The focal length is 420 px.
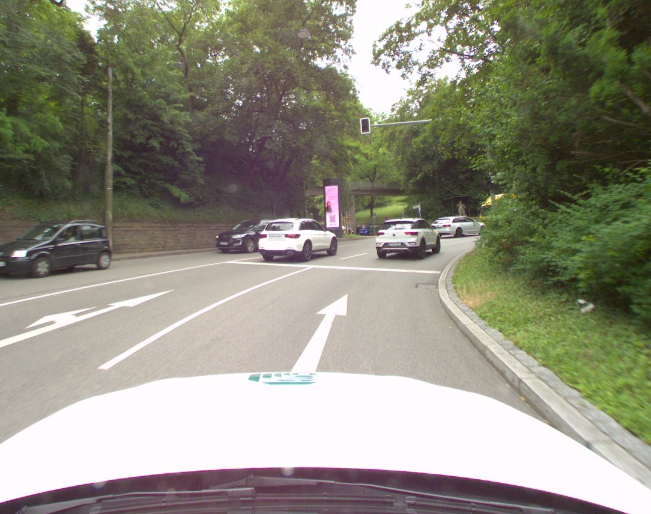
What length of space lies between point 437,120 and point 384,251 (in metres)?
4.99

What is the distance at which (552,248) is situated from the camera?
5300 mm

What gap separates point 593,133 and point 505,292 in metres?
2.79

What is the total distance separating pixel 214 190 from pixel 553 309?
24.3 m

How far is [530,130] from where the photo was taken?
21.9 feet

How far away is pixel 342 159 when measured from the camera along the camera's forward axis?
120 feet

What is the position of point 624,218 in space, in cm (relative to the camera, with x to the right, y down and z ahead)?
(278, -39, 430)

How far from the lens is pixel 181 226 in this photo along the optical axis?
2352 cm

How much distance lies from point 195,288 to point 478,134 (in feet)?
21.7

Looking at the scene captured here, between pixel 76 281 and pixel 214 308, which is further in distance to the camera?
pixel 76 281

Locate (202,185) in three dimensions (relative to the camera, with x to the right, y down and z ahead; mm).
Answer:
(-8426, -4761, 26879)

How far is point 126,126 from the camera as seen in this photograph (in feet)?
72.0

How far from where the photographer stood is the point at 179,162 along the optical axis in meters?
25.3

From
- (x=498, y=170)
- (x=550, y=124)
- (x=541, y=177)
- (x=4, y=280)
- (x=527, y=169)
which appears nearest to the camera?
(x=550, y=124)

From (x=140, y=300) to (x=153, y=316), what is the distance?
1.41 m

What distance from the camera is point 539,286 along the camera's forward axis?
21.9 ft

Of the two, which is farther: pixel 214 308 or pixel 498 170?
pixel 498 170

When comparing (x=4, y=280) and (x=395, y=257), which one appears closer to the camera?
(x=4, y=280)

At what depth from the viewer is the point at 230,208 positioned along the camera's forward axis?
2792 cm

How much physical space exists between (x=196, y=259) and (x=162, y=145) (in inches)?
424

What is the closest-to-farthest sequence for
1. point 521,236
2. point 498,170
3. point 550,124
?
point 550,124 < point 521,236 < point 498,170

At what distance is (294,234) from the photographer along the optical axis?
1508cm

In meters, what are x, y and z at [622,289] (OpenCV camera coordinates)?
(2.75, 0.27, 4.35)
